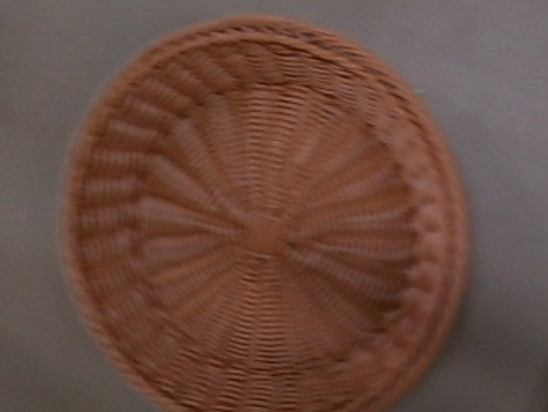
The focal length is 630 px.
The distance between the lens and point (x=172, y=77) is 46.5 centimeters.
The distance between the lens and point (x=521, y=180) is 42.9 centimeters.
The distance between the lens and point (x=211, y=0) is 49.6 centimeters.
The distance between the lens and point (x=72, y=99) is 53.8 centimeters.
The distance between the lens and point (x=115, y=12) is 52.1 centimeters.
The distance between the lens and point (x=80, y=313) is 55.0 centimeters.
